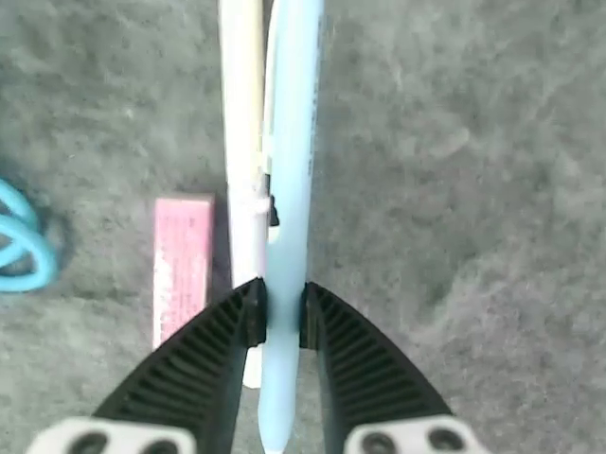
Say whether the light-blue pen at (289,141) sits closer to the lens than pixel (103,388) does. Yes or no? Yes.
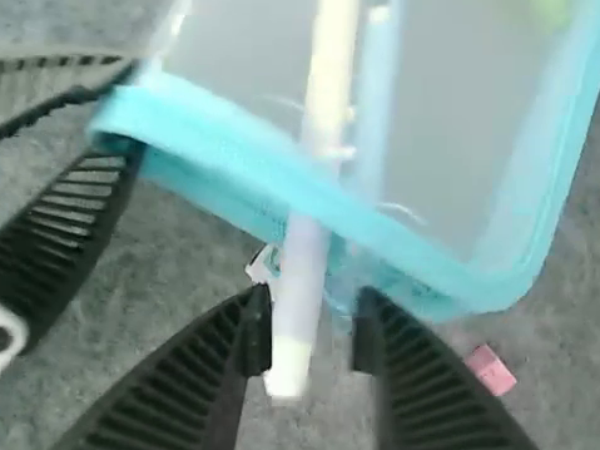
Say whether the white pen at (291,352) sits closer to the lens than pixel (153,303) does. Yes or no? Yes.
